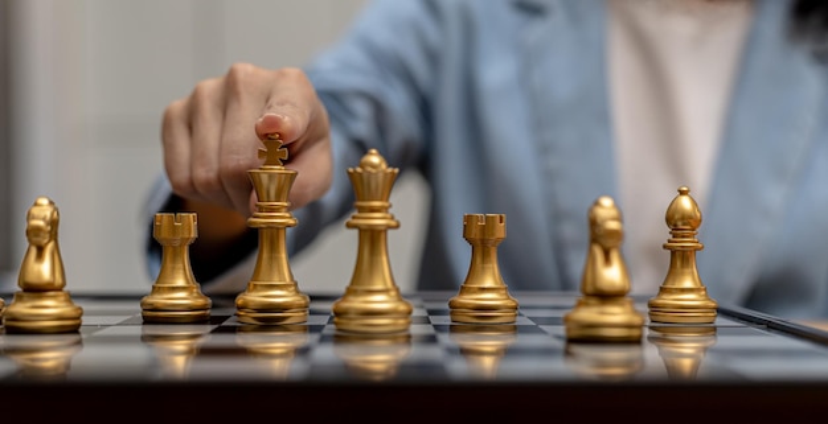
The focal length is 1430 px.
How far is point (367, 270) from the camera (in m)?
0.577
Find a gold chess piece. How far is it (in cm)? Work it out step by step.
Pixel: (273, 248)
Endpoints: (271, 322), (273, 135)
Size in pixels = √((273 − 271)² + (322 − 135)²) = 187 px
Actual size ≈ 8.1 cm
Depth = focal length × actual size / size in pixels = 1430 × 8.1 / 187 = 61.9 cm
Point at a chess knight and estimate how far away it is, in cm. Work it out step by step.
Pixel: (605, 284)
Endpoints: (603, 341), (606, 196)
Size in pixels = √((606 − 603)² + (341 − 196)²) = 145 px
Actual size ≈ 5.5 cm
Depth = focal length × actual size / size in pixels = 1430 × 5.5 / 145 = 54.2 cm
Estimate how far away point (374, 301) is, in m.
0.562
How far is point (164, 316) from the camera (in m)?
0.612
